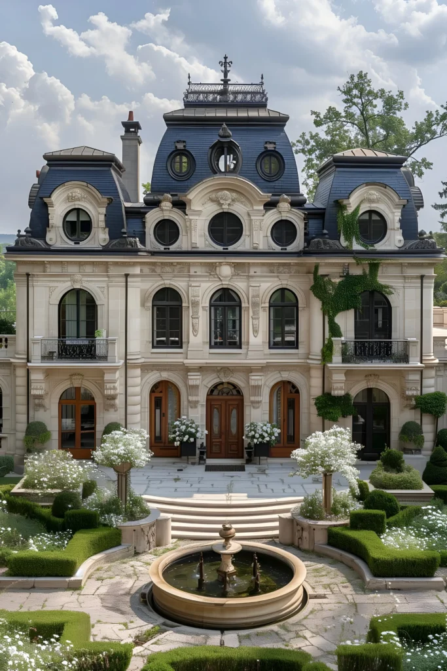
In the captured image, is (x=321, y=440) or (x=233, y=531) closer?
(x=233, y=531)

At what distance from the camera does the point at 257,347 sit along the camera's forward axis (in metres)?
29.2

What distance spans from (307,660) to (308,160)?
3824cm

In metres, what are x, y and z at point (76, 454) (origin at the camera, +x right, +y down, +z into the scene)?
(-6.32, 5.10, 28.73)

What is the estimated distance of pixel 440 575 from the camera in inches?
711

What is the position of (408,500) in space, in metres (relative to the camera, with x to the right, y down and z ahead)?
(6.41, 5.70, 23.16)

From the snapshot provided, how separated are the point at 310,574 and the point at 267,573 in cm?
169

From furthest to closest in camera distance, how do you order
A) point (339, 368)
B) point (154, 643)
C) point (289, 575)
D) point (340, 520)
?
point (339, 368) → point (340, 520) → point (289, 575) → point (154, 643)

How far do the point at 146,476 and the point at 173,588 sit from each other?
430 inches

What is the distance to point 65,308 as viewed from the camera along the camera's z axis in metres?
28.9

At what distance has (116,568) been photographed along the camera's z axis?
19.0 m

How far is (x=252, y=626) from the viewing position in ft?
50.3

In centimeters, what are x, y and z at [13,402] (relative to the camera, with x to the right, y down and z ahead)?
(-909, 290, 2894)

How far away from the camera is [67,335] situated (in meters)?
28.9

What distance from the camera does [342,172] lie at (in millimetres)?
29266

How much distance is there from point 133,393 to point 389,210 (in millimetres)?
13485

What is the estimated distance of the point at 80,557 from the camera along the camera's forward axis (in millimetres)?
18047

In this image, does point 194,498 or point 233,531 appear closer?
point 233,531

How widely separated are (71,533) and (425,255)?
59.5 ft

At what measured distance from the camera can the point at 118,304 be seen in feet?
93.7

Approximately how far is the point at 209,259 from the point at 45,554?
14.8 metres

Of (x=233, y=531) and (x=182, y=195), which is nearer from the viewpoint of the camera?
(x=233, y=531)

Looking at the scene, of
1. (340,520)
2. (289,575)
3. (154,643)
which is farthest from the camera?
(340,520)
